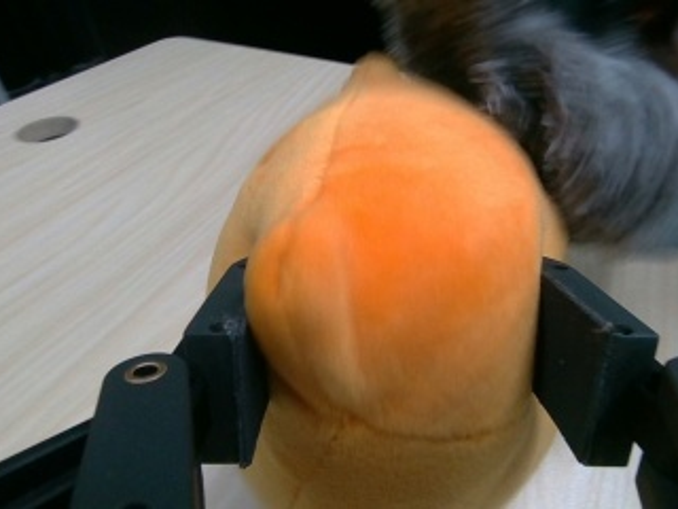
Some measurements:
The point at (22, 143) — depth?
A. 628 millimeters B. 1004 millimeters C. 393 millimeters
C
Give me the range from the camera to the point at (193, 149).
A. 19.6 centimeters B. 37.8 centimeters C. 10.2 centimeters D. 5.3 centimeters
B
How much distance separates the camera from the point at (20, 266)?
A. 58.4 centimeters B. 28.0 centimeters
B
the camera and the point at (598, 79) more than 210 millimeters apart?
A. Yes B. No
B
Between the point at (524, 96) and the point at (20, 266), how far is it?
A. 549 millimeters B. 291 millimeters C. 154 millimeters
B
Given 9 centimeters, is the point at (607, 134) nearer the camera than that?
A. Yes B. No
B
